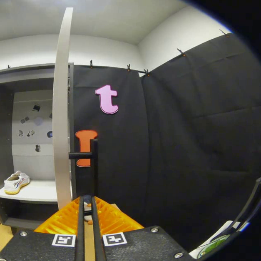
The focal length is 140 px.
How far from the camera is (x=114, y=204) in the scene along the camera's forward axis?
92.3 centimetres

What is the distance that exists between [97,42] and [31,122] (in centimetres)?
127.1

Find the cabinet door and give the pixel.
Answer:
(63, 110)

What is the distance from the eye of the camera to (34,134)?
23.15 inches

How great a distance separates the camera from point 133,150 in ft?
3.42

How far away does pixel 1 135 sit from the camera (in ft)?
1.38

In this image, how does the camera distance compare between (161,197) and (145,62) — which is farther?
(145,62)

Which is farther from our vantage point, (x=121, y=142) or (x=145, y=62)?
(x=145, y=62)

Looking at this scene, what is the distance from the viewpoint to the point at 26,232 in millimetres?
39

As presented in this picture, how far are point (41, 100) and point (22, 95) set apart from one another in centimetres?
13.2

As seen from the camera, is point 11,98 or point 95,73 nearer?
point 11,98

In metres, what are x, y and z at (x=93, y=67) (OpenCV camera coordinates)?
(-0.274, -0.639, 1.053)

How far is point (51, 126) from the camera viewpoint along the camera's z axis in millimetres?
638

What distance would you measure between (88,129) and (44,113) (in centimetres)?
36.1

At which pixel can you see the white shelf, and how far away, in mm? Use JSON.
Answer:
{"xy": [39, 192], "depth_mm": 399}

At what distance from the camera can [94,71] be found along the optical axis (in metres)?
1.05

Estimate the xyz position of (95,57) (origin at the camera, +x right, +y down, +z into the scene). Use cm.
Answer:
(-26.9, -84.5, 115.3)

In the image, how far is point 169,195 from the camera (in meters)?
0.92

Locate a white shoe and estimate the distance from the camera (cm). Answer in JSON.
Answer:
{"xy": [16, 182], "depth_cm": 36.2}

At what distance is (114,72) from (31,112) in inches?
32.09
